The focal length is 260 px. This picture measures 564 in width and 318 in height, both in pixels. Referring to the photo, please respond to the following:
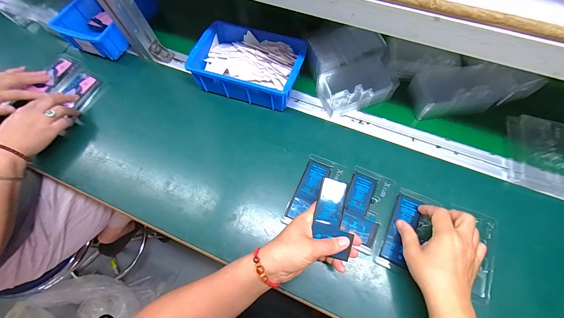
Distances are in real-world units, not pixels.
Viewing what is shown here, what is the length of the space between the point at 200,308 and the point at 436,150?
1.485 ft

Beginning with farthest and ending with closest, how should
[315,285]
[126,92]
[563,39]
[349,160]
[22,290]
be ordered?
[22,290] → [126,92] → [349,160] → [315,285] → [563,39]

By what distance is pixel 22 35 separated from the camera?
2.104 feet

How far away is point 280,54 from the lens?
49.4 centimetres

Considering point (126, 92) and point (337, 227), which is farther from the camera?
point (126, 92)

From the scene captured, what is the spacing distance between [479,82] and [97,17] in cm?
80.8

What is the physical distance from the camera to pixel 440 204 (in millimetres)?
415

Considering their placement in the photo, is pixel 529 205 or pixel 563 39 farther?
pixel 529 205

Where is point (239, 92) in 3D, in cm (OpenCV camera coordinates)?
(-7.9, -12.5, 48.2)

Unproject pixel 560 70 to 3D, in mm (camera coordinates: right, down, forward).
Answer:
(307, -97, 282)

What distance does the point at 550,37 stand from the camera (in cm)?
26.3

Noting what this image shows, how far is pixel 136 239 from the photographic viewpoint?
3.372 ft

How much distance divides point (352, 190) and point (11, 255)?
72.0 cm

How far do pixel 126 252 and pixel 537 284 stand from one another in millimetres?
1181

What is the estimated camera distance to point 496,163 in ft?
1.427

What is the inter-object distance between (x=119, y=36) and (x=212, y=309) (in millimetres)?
569

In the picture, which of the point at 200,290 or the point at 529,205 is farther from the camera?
the point at 529,205

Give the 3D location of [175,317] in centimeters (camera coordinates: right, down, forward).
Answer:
(-13.6, 20.2, 32.9)

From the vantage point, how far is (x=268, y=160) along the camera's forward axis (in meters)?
0.462

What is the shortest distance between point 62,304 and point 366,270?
0.974m

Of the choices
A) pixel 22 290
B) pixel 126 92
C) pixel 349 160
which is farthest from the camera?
pixel 22 290

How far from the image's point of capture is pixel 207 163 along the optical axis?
0.467 m

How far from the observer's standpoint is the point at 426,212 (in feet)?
1.246
